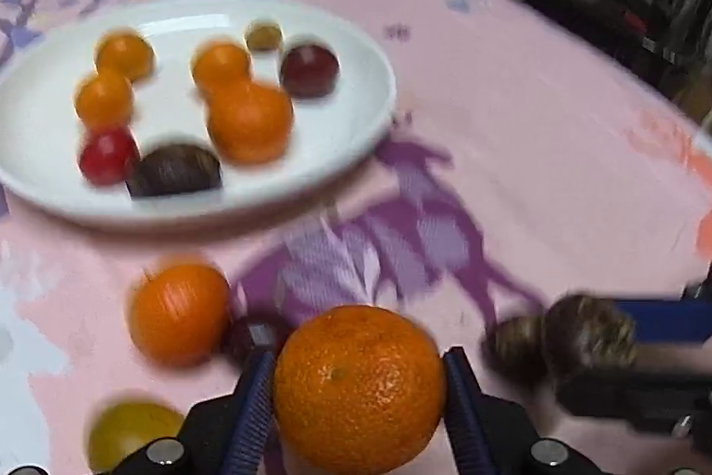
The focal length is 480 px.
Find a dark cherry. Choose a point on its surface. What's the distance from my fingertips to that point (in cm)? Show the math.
Where the fingertips would meet: pixel (355, 368), depth ~ 13.1 cm
Dark cherry: pixel (307, 71), depth ~ 28.2 cm
Ahead = object depth - fingertip depth = 28.2 - 13.1 = 15.1 cm
Right of the fingertips ~ -2.9 cm
Down from the fingertips ~ -14.0 cm
Distance = sqrt(ahead**2 + right**2 + down**2) = sqrt(15.1**2 + (-2.9)**2 + (-14.0)**2) = 20.8 cm
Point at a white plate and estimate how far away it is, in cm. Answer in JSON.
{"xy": [29, 127], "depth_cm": 23.8}
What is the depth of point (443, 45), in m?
0.398
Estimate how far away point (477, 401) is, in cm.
9.7
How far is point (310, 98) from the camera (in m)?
0.300
